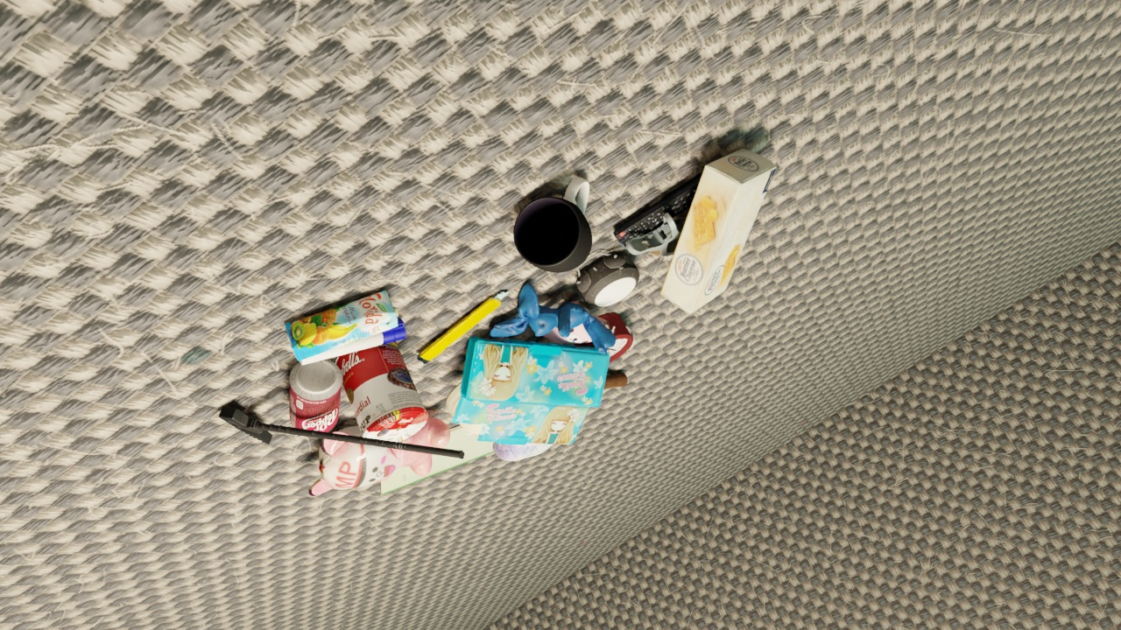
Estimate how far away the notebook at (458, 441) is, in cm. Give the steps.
Opposite edges: (380, 489), (493, 444)
Actual span parallel to the image plane ≈ 22.3 cm
Span in pixels = √((493 − 380)² + (489 − 444)²) = 122 px
Focal length ≈ 800 px
Depth = focal length × actual span / span in pixels = 800 × 22.3 / 122 = 146.2 cm
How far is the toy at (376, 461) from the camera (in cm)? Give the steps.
Opposite edges: (319, 469), (449, 442)
Actual span parallel to the image plane ≈ 20.6 cm
Span in pixels = √((449 − 319)² + (469 − 442)²) = 133 px
Depth = focal length × actual span / span in pixels = 800 × 20.6 / 133 = 123.9 cm
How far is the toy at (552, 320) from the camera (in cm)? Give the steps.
Opposite edges: (493, 327), (615, 343)
Actual span parallel to the image plane ≈ 17.5 cm
Span in pixels = √((615 − 493)² + (343 − 327)²) = 123 px
Depth = focal length × actual span / span in pixels = 800 × 17.5 / 123 = 113.8 cm
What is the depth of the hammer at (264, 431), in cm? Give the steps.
Opposite edges: (222, 406), (462, 458)
Actual span parallel to the image plane ≈ 30.4 cm
Span in pixels = √((462 − 222)² + (458 − 406)²) = 246 px
Depth = focal length × actual span / span in pixels = 800 × 30.4 / 246 = 98.9 cm
